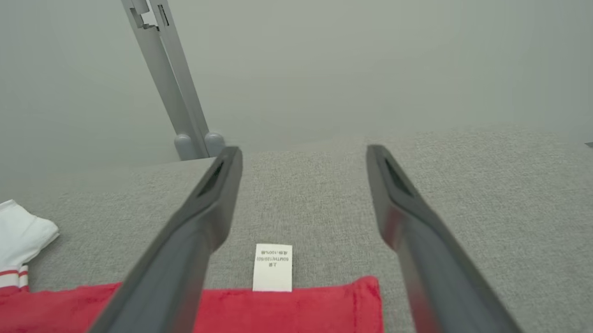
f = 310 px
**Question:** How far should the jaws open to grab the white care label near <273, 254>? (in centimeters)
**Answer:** ~2.6 cm.

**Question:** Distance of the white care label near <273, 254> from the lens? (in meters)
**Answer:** ~0.225 m.

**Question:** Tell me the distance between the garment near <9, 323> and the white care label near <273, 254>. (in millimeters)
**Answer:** ~190 mm.

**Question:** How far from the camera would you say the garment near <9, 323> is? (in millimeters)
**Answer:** ~209 mm.

